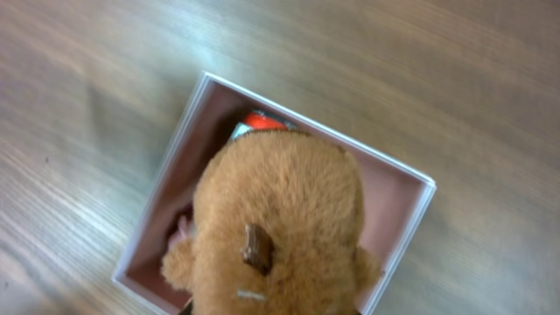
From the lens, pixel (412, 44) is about 28.9cm away.
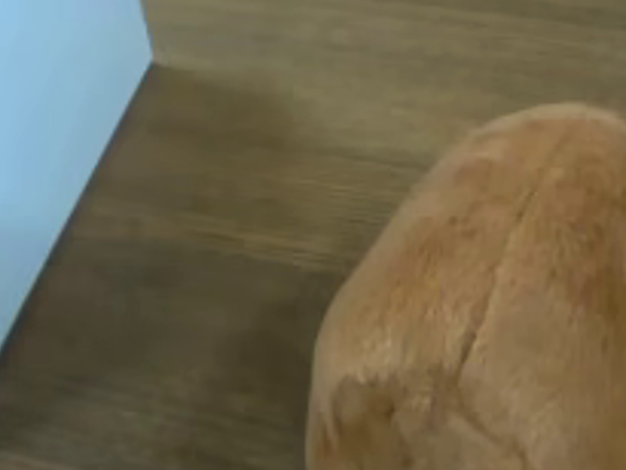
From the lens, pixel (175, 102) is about 37.7cm away.
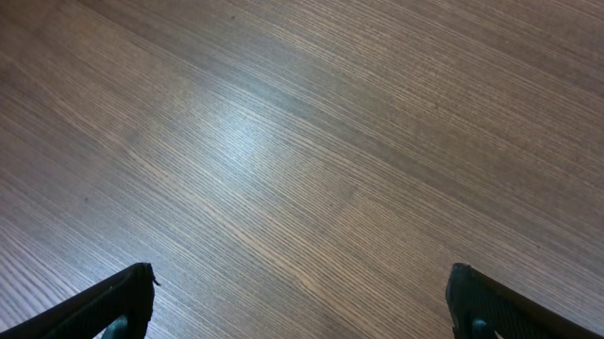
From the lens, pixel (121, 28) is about 31.7cm away.
